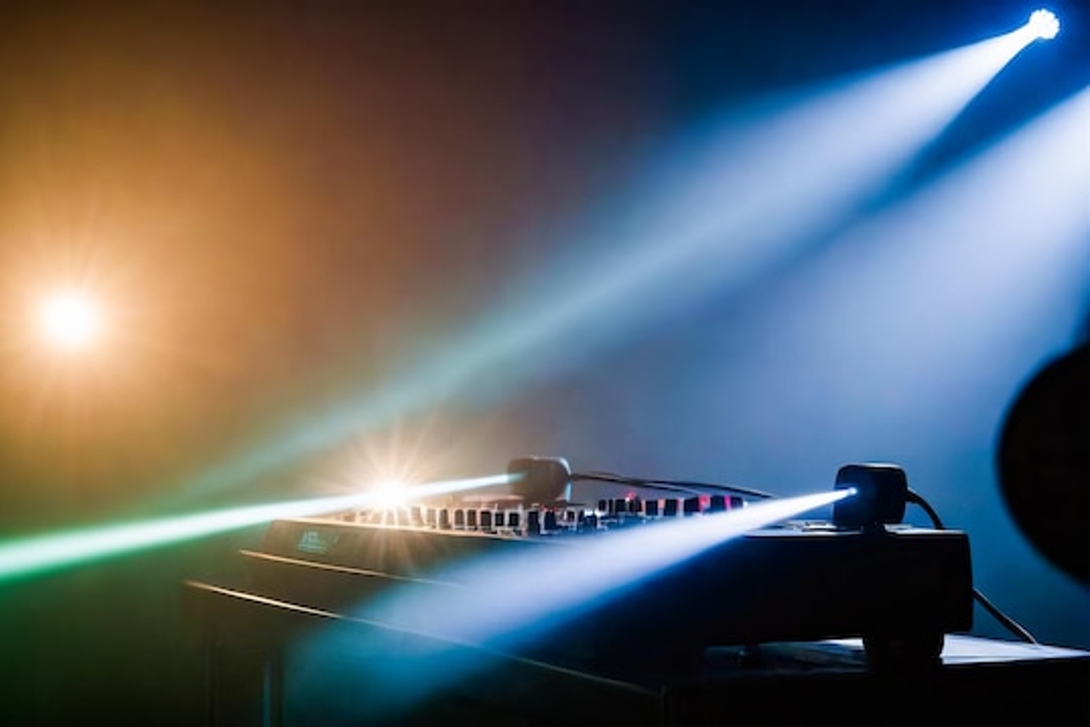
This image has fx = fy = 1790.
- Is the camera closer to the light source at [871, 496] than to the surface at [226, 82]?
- Yes.
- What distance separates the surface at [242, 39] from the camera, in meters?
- 1.728 meters.
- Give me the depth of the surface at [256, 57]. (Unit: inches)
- 68.3 inches.
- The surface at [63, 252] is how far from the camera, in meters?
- 1.636 meters.
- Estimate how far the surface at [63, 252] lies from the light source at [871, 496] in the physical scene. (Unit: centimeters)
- 80.3 centimeters.
